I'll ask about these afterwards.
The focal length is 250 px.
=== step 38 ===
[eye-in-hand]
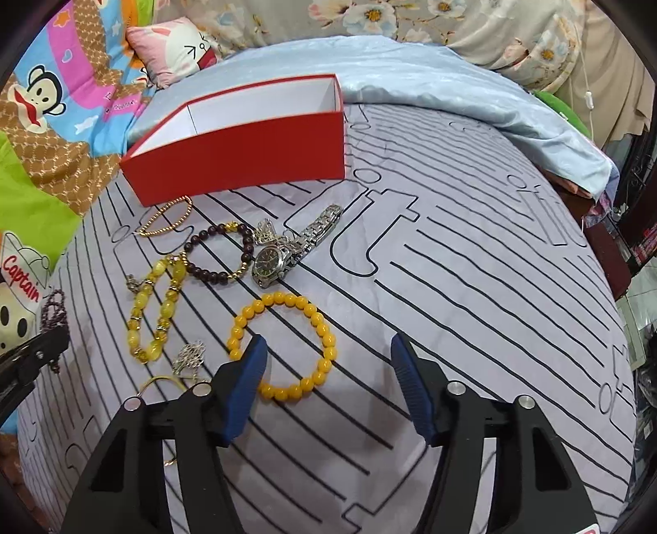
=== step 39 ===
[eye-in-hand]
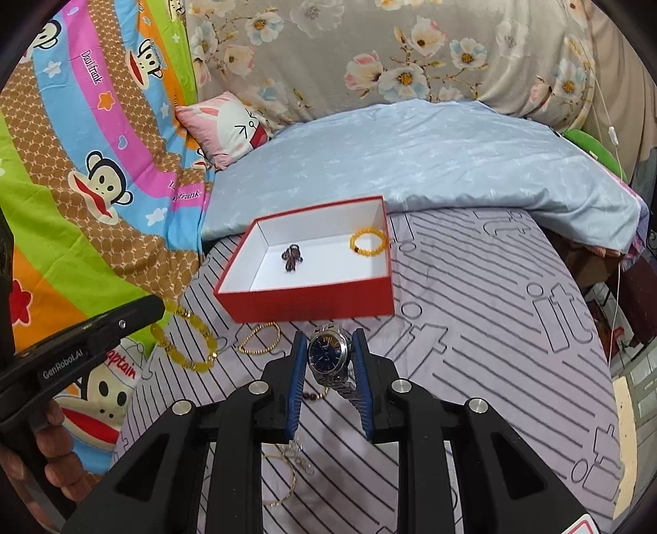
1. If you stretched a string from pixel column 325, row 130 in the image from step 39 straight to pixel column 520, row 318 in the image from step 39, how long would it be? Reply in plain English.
I'd say 0.95 m.
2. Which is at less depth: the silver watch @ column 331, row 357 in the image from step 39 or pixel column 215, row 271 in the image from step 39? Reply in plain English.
It's the silver watch @ column 331, row 357 in the image from step 39.
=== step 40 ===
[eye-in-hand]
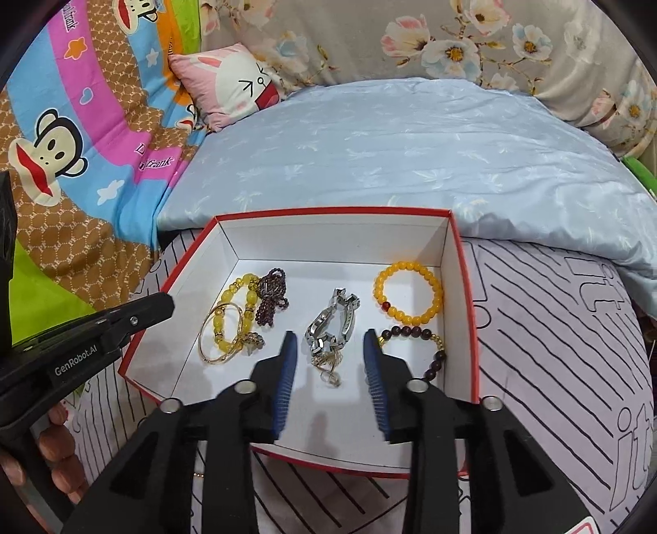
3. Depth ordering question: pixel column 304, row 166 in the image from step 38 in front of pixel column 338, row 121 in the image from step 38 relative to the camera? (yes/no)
no
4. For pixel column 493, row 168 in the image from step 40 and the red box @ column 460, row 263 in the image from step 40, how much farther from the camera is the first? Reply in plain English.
Depth difference is 0.12 m.
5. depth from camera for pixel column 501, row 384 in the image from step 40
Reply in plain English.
0.14 m, roughly.
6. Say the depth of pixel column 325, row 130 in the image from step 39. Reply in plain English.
Roughly 0.90 m.
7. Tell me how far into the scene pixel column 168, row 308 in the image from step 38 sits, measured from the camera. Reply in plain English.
0.15 m.
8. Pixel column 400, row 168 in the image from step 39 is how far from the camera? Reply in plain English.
Pixel column 400, row 168 in the image from step 39 sits about 0.51 m away.
